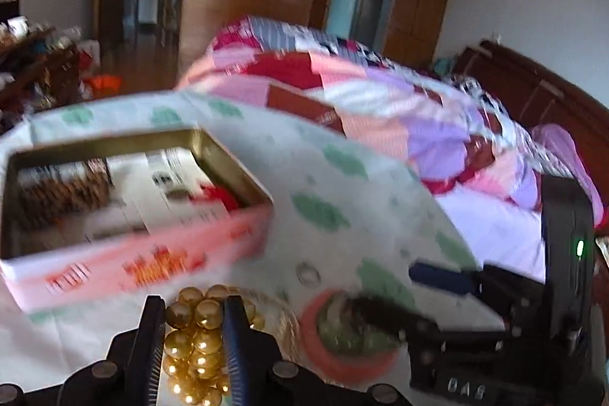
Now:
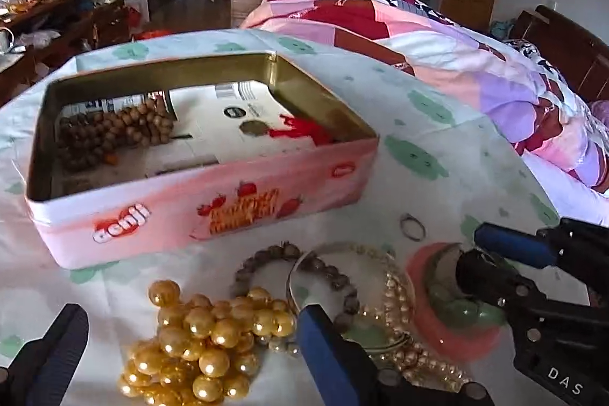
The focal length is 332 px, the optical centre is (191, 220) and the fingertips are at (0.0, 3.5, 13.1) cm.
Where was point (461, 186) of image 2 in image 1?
[363, 233]
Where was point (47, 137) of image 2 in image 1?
[8, 203]
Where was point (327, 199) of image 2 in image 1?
[229, 256]
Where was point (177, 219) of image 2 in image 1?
[110, 275]
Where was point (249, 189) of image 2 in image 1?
[163, 253]
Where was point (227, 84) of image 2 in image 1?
[158, 151]
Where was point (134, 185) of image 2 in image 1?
[76, 248]
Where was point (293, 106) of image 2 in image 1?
[212, 172]
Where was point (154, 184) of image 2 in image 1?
[91, 249]
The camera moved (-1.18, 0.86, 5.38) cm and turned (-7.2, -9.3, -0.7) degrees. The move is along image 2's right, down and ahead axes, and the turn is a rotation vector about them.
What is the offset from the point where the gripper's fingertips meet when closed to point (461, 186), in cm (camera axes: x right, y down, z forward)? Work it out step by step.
Match in image 1: (363, 233)
Lens distortion: too large to triangulate
Depth ~ 20.2 cm
Right of the camera ~ 22.0 cm
Down from the camera ~ -2.8 cm
Offset = (right, down, depth) - fingertips = (22.0, -2.8, 20.2) - (0.0, 3.5, 13.1) = (22.0, -6.3, 7.1) cm
Is that point where the fingertips would close? no
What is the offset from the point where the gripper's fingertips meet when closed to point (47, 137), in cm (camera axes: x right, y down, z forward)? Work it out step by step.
Match in image 1: (8, 203)
Lens distortion: too large to triangulate
Depth ~ 19.7 cm
Right of the camera ~ -9.4 cm
Down from the camera ~ -5.4 cm
Offset = (right, down, depth) - fingertips = (-9.4, -5.4, 19.7) - (0.0, 3.5, 13.1) = (-9.4, -8.9, 6.6) cm
Is that point where the fingertips would close? no
